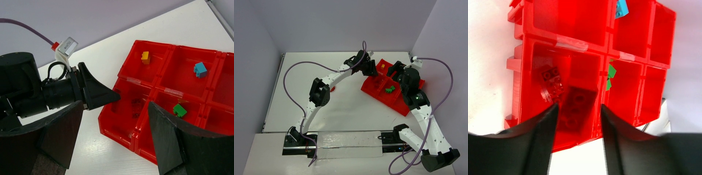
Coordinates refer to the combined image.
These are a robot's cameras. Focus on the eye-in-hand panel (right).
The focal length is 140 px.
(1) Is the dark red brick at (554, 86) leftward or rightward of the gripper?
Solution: left
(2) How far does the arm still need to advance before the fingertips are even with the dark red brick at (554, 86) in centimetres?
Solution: approx. 7 centimeters
